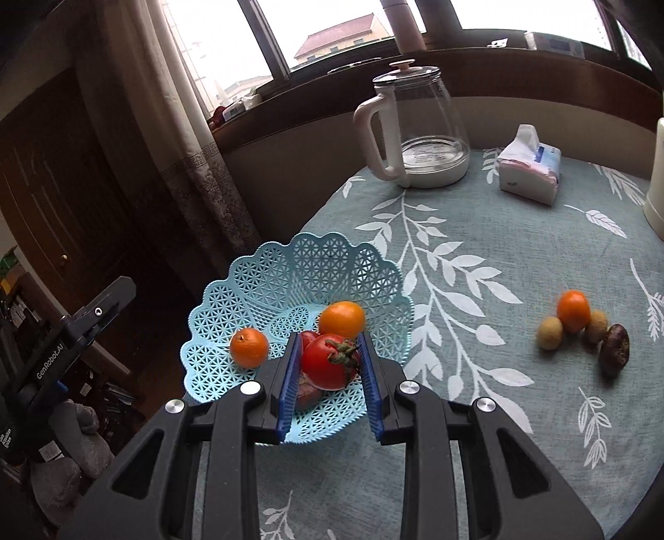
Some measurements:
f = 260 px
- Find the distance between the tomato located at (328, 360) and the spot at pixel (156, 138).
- approximately 109.9 cm
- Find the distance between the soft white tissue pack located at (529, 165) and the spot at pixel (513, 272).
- approximately 17.4 cm
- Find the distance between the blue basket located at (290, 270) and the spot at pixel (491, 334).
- approximately 22.3 cm
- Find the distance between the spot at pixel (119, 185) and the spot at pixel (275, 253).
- approximately 146.4 cm
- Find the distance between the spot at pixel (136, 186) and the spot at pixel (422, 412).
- approximately 151.2 cm
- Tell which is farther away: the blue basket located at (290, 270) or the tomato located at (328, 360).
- the blue basket
